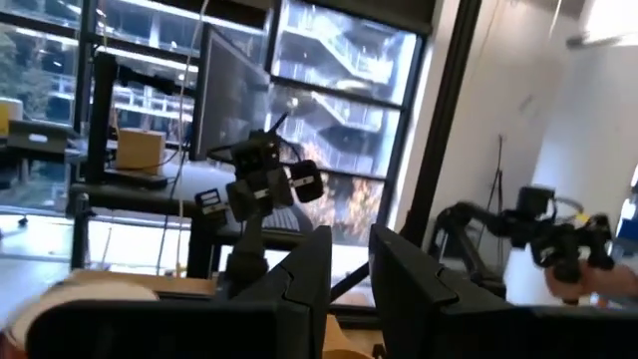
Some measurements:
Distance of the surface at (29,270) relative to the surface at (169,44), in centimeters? 216.2 centimeters.
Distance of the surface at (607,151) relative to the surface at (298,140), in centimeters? 282.3 centimeters.
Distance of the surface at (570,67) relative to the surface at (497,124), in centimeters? 83.2 centimeters.
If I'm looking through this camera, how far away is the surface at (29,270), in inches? 81.3 inches.
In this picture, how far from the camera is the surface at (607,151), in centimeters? 273.3 centimeters.
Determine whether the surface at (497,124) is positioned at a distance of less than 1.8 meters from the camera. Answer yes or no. No.
